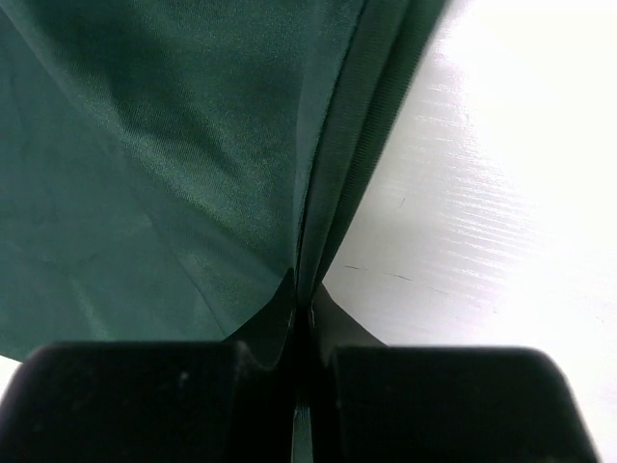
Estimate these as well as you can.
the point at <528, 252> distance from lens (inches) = 5.2
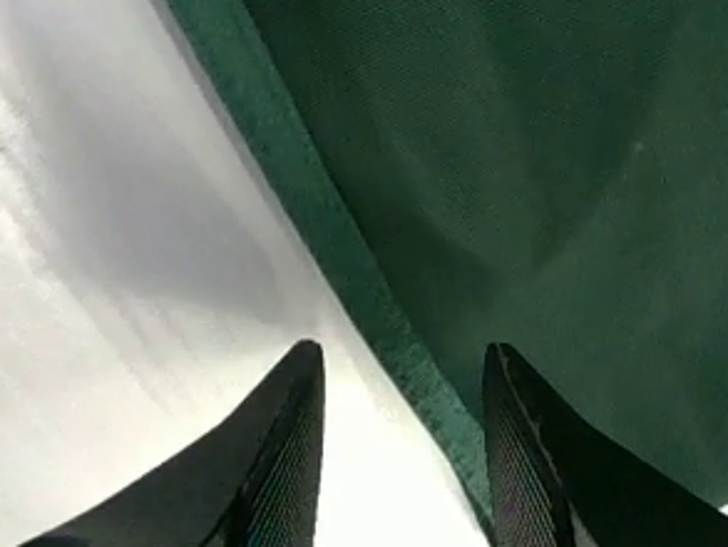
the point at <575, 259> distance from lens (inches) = 6.3
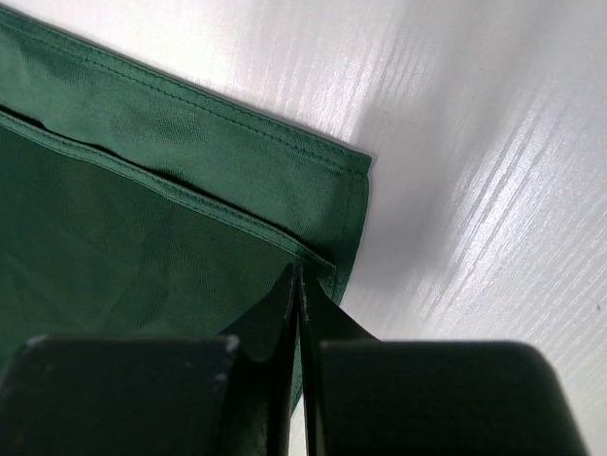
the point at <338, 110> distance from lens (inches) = 5.0
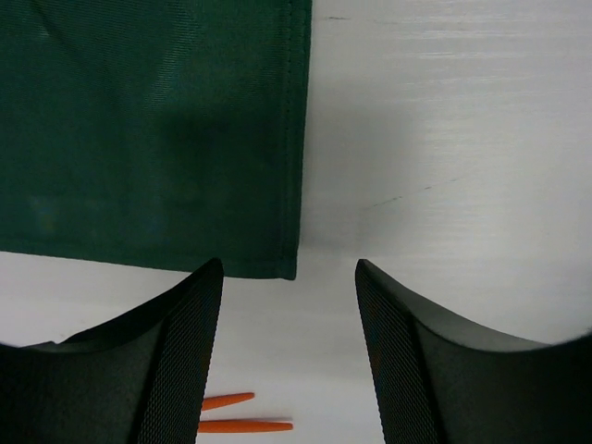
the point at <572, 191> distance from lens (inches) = 5.1
